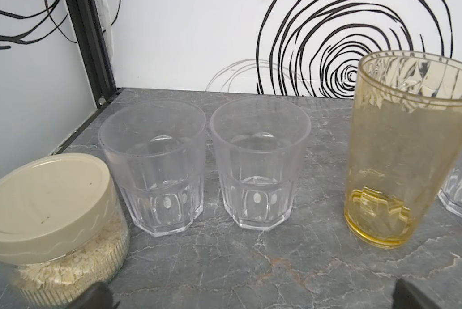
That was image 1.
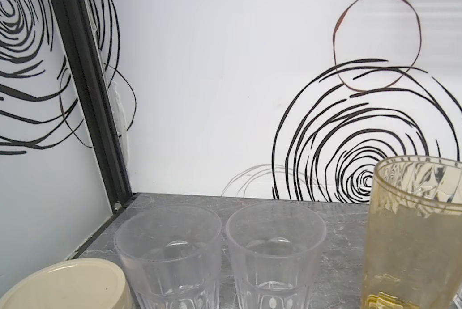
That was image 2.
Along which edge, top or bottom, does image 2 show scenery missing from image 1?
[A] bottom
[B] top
[B]

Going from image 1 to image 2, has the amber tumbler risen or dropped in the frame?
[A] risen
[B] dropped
[B]

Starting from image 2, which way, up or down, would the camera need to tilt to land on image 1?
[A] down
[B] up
[A]

